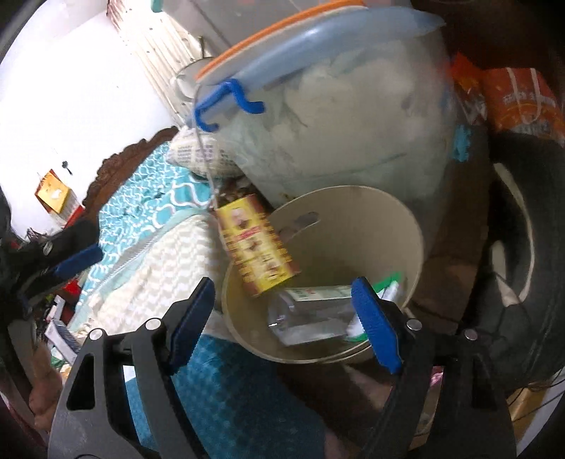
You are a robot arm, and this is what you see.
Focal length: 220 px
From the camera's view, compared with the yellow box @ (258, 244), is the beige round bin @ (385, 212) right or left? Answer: right
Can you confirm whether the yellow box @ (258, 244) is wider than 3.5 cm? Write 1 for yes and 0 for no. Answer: 1
